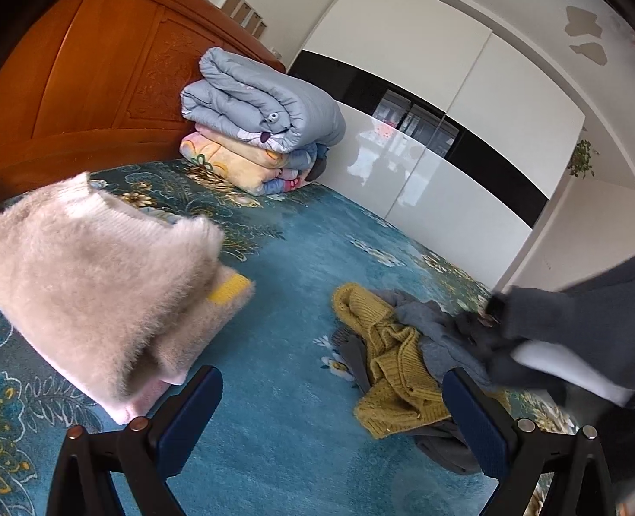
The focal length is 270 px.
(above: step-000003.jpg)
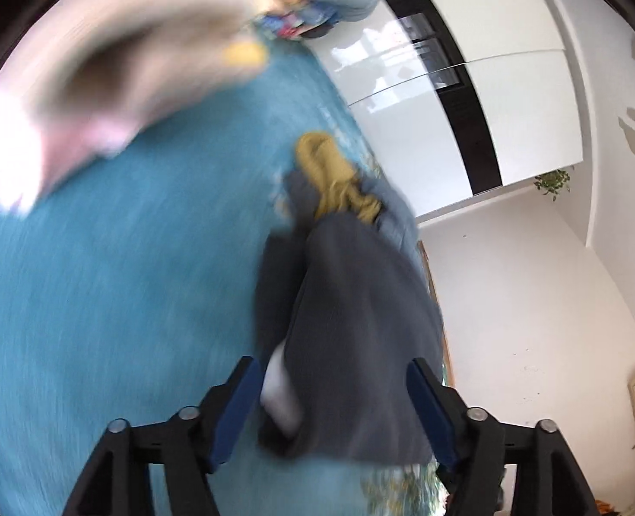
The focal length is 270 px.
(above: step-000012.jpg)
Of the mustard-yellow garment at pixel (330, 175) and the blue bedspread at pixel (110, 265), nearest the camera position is the blue bedspread.
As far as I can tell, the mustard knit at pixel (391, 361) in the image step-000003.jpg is 0.331 meters from the camera.
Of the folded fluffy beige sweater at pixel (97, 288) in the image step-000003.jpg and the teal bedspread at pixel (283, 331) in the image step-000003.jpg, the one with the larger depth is the teal bedspread.
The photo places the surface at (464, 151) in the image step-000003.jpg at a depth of 1.511 meters.
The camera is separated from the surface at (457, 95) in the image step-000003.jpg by 1.382 meters.
